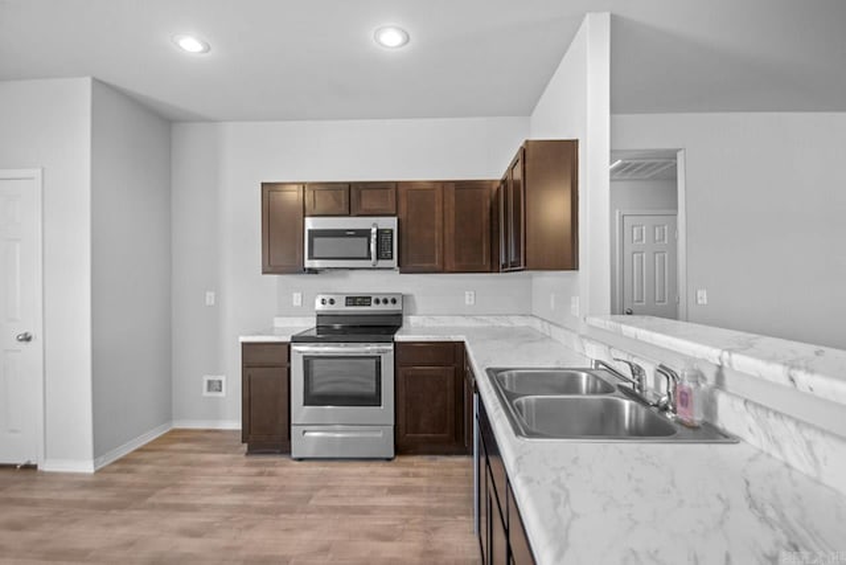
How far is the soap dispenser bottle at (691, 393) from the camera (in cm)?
119.5
